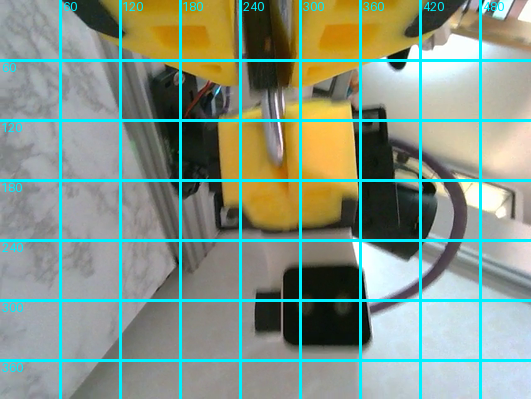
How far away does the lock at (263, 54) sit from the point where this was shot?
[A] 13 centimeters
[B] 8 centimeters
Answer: B
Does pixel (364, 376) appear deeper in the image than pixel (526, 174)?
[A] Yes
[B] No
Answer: B
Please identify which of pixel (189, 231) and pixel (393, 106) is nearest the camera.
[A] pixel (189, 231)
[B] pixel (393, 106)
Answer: A
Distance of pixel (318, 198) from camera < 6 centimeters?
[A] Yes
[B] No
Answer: B
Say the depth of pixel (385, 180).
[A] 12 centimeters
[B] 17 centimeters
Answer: B
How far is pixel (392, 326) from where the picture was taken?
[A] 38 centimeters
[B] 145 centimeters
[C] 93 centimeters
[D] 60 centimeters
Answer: D
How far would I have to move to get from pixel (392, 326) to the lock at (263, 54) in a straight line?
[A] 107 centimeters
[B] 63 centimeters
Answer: B
